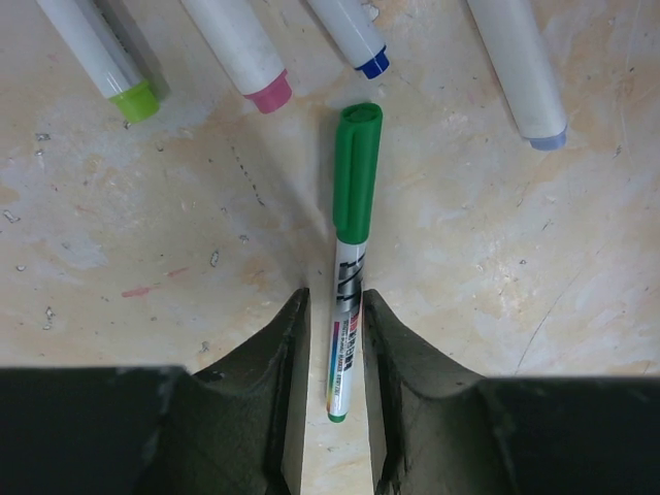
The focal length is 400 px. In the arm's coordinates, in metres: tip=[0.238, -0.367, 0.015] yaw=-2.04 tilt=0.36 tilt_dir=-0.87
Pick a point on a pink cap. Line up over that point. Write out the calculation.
Pink cap: pixel (275, 93)
Spot straight below the gripper: (337, 300)
Error right in the image: about -0.016 m
Error up in the image: about 0.075 m
Image right, in the arm's axes = (cos(yaw), sin(yaw)) = (cos(-2.04), sin(-2.04)) = (-0.452, -0.892)
Image up, in the arm's axes = (-sin(yaw), cos(yaw)) = (0.892, -0.452)
Move = error right * image right + error up * image up = -0.016 * (-0.452, -0.892) + 0.075 * (0.892, -0.452) = (0.074, -0.020) m
Target = tip + move = (0.238, -0.367) + (0.074, -0.020) = (0.312, -0.387) m
Distance to move = sqrt(0.074^2 + (-0.020)^2) = 0.077 m
Lined up already (within 0.02 m)? 0.077 >= 0.02, so no
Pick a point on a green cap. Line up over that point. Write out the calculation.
Green cap: pixel (361, 121)
Spot straight below the gripper: (337, 300)
Error right in the image: about 0.006 m
Error up in the image: about 0.067 m
Image right, in the arm's axes = (cos(yaw), sin(yaw)) = (cos(-2.04), sin(-2.04)) = (-0.452, -0.892)
Image up, in the arm's axes = (-sin(yaw), cos(yaw)) = (0.892, -0.452)
Move = error right * image right + error up * image up = 0.006 * (-0.452, -0.892) + 0.067 * (0.892, -0.452) = (0.057, -0.036) m
Target = tip + move = (0.238, -0.367) + (0.057, -0.036) = (0.295, -0.403) m
Distance to move = sqrt(0.057^2 + (-0.036)^2) = 0.067 m
Lined up already (within 0.02 m)? 0.067 >= 0.02, so no
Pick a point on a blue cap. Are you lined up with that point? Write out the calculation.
Blue cap: pixel (551, 143)
Spot straight below the gripper: (337, 300)
Error right in the image: about 0.065 m
Error up in the image: about 0.058 m
Image right, in the arm's axes = (cos(yaw), sin(yaw)) = (cos(-2.04), sin(-2.04)) = (-0.452, -0.892)
Image up, in the arm's axes = (-sin(yaw), cos(yaw)) = (0.892, -0.452)
Move = error right * image right + error up * image up = 0.065 * (-0.452, -0.892) + 0.058 * (0.892, -0.452) = (0.022, -0.084) m
Target = tip + move = (0.238, -0.367) + (0.022, -0.084) = (0.260, -0.451) m
Distance to move = sqrt(0.022^2 + (-0.084)^2) = 0.087 m
Lined up (within 0.02 m)? 0.087 >= 0.02, so no
